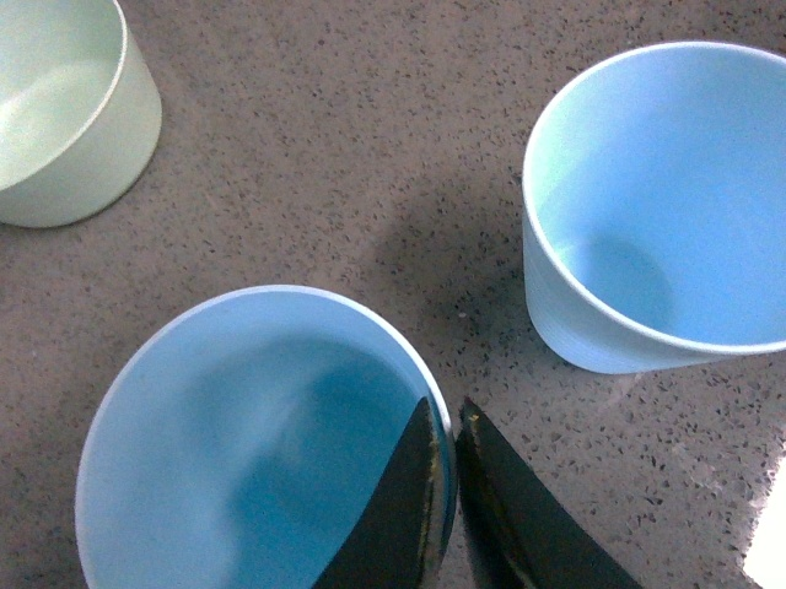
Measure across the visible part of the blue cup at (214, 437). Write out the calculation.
True span: about 7.2 cm
Edges: (87, 437), (451, 437)
Span in the image = 451 - 87 = 364 px
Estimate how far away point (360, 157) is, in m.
0.21
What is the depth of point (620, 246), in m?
0.18
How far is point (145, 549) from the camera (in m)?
0.10
